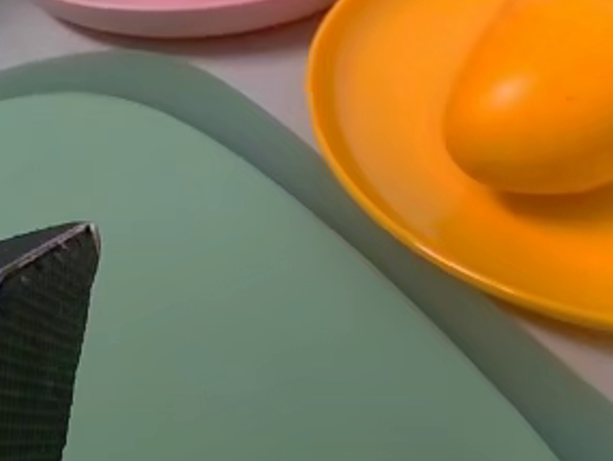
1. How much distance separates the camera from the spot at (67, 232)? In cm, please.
9.4 centimeters.
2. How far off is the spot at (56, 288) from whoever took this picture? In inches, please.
3.5 inches.
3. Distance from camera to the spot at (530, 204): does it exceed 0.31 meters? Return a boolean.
False
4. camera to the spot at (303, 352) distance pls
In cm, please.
21.5 centimeters.
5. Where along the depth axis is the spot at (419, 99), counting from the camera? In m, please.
0.274 meters.
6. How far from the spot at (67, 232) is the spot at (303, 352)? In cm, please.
12.7 centimeters.
